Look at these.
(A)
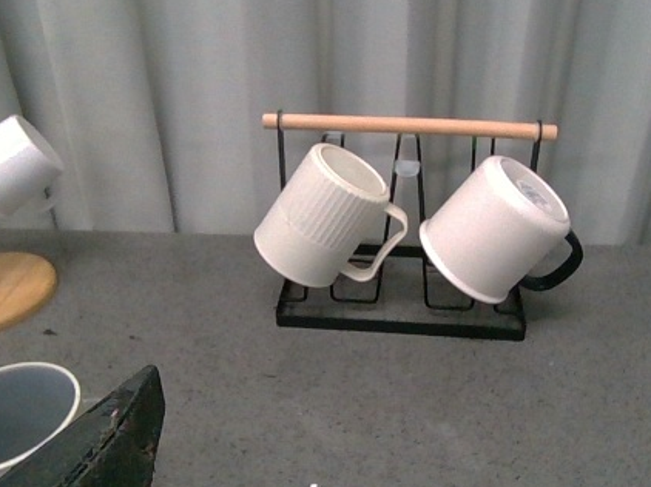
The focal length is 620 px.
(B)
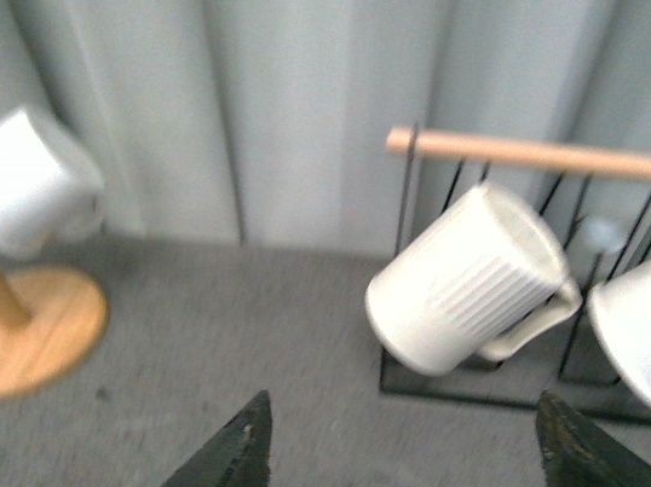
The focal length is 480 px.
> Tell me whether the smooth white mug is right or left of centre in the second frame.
Left.
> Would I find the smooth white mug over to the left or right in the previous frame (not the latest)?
Right.
